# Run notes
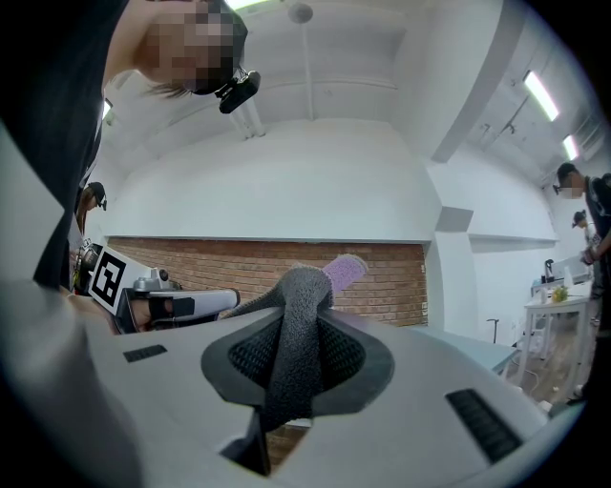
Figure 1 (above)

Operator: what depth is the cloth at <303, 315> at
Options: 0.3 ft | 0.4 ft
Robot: 0.3 ft
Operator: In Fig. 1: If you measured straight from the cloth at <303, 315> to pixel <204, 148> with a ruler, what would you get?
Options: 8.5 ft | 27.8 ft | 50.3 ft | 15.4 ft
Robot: 8.5 ft
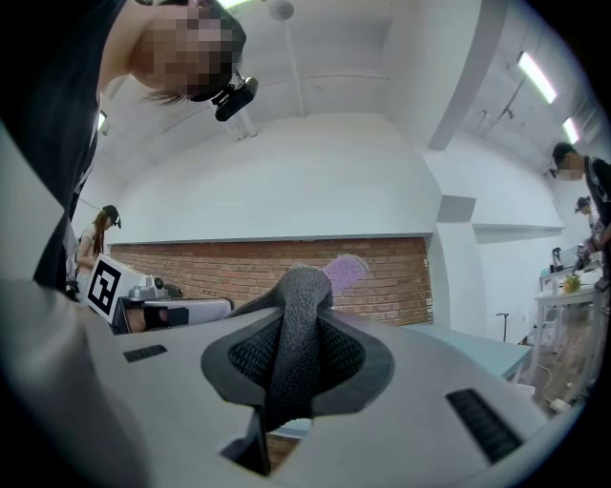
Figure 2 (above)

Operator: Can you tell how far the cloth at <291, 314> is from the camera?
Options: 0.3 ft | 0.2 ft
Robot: 0.3 ft
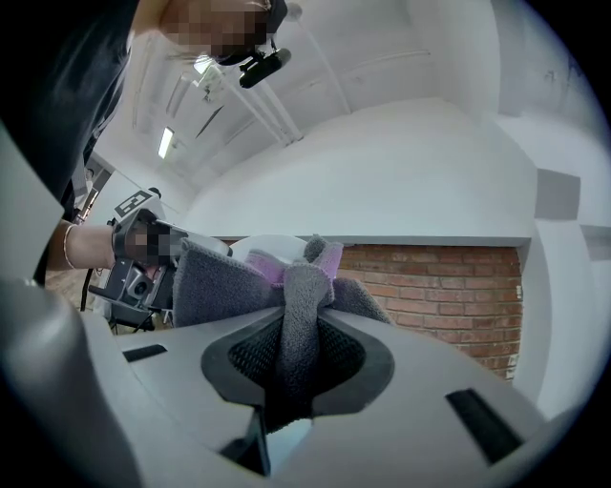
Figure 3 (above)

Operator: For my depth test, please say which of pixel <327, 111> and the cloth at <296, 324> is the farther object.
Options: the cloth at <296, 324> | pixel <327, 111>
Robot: pixel <327, 111>
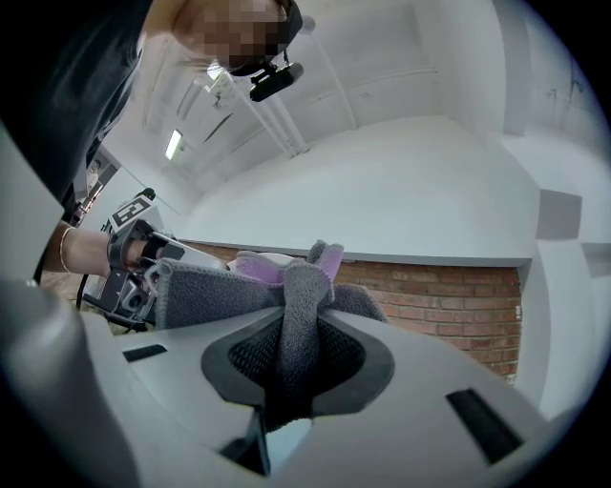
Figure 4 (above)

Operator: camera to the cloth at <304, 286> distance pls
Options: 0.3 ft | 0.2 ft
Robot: 0.3 ft
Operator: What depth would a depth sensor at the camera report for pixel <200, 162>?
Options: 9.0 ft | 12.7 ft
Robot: 9.0 ft
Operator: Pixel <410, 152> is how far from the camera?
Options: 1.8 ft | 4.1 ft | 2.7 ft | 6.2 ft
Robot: 2.7 ft
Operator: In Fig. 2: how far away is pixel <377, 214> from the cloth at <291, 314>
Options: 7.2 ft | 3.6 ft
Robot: 3.6 ft
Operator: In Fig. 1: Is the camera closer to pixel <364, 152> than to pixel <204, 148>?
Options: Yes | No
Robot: Yes
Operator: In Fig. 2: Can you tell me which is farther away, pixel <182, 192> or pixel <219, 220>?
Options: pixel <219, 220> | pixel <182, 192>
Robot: pixel <182, 192>
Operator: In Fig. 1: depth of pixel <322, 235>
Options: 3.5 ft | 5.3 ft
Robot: 3.5 ft
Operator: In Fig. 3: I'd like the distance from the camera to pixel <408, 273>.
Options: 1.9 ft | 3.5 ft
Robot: 1.9 ft
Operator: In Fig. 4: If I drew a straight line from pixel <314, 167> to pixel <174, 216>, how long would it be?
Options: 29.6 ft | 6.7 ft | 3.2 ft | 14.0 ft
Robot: 14.0 ft
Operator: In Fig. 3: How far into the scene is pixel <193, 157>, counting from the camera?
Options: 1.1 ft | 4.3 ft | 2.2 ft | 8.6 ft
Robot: 8.6 ft
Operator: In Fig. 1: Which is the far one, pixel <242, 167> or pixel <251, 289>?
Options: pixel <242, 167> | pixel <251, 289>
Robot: pixel <242, 167>
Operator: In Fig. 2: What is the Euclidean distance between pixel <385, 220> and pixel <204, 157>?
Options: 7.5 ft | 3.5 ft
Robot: 7.5 ft
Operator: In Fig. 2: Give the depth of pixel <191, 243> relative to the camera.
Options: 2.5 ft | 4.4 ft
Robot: 4.4 ft
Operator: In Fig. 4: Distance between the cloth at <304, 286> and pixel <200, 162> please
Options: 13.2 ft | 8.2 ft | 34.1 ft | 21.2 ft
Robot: 13.2 ft
